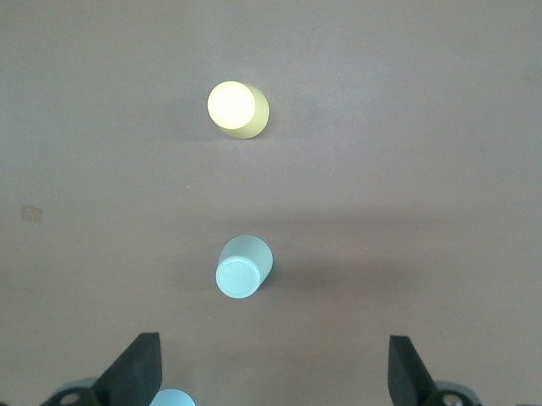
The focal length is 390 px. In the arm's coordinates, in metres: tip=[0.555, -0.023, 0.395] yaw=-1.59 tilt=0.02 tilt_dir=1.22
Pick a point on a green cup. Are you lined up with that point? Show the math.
Green cup: at (244, 267)
Going straight down, the gripper lands at: (300, 215)
Gap right in the picture ~ -0.069 m
Gap up in the picture ~ -0.054 m
Picture right, in the arm's axes = (cos(yaw), sin(yaw)) = (cos(-1.59), sin(-1.59)) = (-0.019, -1.000)
Picture up, in the arm's axes = (-sin(yaw), cos(yaw)) = (1.000, -0.019)
Move = gap right * picture right + gap up * picture up = -0.069 * (-0.019, -1.000) + (-0.054) * (1.000, -0.019) = (-0.053, 0.070) m
Target = tip + move = (0.555, -0.023) + (-0.053, 0.070) = (0.502, 0.047) m
Distance to move = sqrt((-0.053)**2 + 0.070**2) = 0.088 m
Lined up (within 0.02 m)? 0.088 >= 0.02, so no
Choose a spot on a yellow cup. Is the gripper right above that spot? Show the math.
Yellow cup: at (238, 108)
Going straight down, the gripper lands at: (300, 215)
Gap right in the picture ~ -0.070 m
Gap up in the picture ~ 0.140 m
Picture right, in the arm's axes = (cos(yaw), sin(yaw)) = (cos(-1.59), sin(-1.59)) = (-0.019, -1.000)
Picture up, in the arm's axes = (-sin(yaw), cos(yaw)) = (1.000, -0.019)
Move = gap right * picture right + gap up * picture up = -0.070 * (-0.019, -1.000) + 0.140 * (1.000, -0.019) = (0.141, 0.067) m
Target = tip + move = (0.555, -0.023) + (0.141, 0.067) = (0.696, 0.044) m
Distance to move = sqrt(0.141**2 + 0.067**2) = 0.156 m
Lined up (within 0.02 m)? 0.156 >= 0.02, so no
